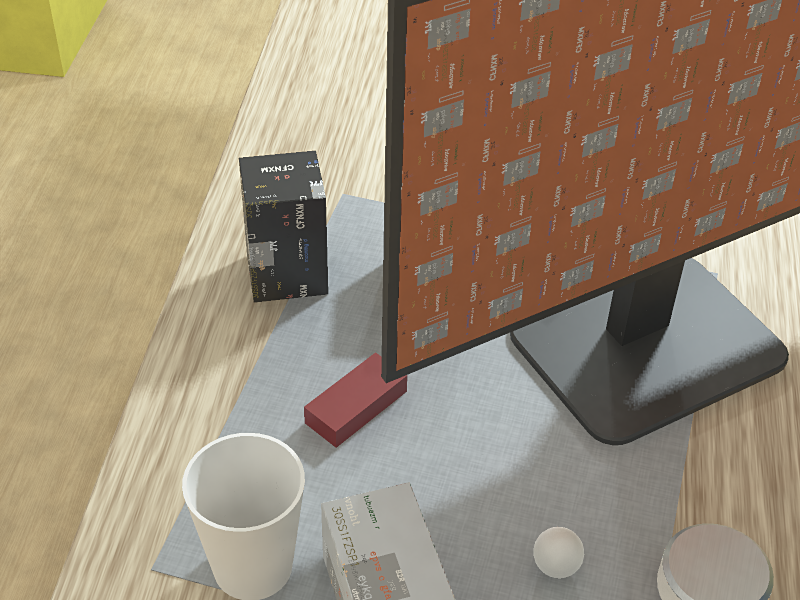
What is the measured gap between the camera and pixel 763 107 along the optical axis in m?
1.028

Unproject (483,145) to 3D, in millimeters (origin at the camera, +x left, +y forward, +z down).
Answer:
(-58, 886, -107)

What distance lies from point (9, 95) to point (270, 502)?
1696 millimetres

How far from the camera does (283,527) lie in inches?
36.35

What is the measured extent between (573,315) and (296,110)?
0.431m

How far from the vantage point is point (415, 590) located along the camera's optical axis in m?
0.916

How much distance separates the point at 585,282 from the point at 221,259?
39.0 cm

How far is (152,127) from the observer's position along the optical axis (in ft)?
7.893

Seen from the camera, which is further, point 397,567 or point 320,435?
point 320,435

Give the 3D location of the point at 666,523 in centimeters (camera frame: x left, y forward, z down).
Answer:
(-22.0, 105.1, 18.4)

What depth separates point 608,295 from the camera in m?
1.224

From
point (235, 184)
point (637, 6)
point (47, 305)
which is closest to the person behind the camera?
point (637, 6)

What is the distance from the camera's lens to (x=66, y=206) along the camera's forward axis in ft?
7.356

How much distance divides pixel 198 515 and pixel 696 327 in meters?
0.526

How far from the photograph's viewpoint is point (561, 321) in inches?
47.16

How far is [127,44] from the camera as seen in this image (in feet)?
8.520

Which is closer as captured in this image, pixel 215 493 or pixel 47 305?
pixel 215 493
